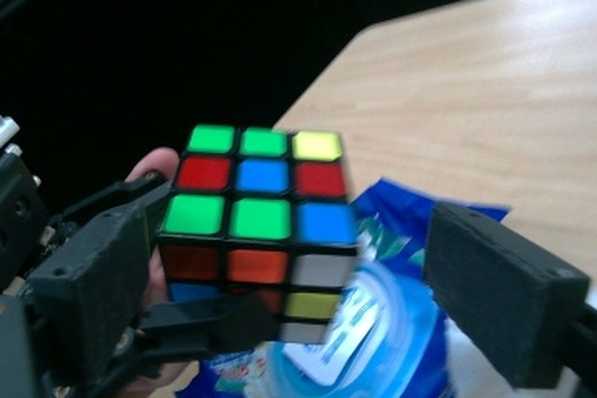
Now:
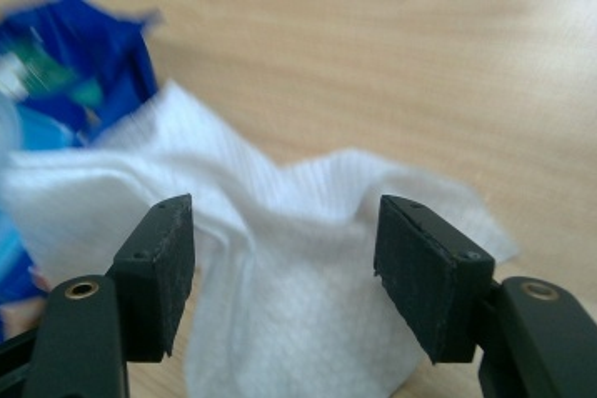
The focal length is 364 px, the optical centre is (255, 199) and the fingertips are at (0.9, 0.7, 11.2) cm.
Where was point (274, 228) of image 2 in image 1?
out of view
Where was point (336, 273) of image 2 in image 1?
out of view
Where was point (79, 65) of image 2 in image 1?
[412, 236]
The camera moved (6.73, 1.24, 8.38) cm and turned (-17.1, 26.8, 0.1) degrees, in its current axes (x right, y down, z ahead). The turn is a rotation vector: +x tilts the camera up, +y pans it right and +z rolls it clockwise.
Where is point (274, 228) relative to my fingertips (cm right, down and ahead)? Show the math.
Same point in image 1: out of view, so can't triangulate
Depth by eye ≈ 11.3 cm
Right of the camera = (x - centre x) × depth / focal length = (274 - 255) × 11.3 / 364 = 0.6 cm
Down from the camera = (y - centre y) × depth / focal length = (228 - 199) × 11.3 / 364 = 0.9 cm
From the fingertips = (right, down, depth) - fingertips = (0.6, 0.9, 11.3) - (0.9, 0.7, 11.2) = (-0.3, 0.2, 0.1) cm
Between the fingers? yes
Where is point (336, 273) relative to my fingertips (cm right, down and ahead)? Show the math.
Same point in image 1: out of view, so can't triangulate
Depth by eye ≈ 10.3 cm
Right of the camera = (x - centre x) × depth / focal length = (336 - 255) × 10.3 / 364 = 2.3 cm
Down from the camera = (y - centre y) × depth / focal length = (273 - 199) × 10.3 / 364 = 2.1 cm
From the fingertips = (right, down, depth) - fingertips = (2.3, 2.1, 10.3) - (0.9, 0.7, 11.2) = (1.4, 1.4, -0.9) cm
Between the fingers? maybe
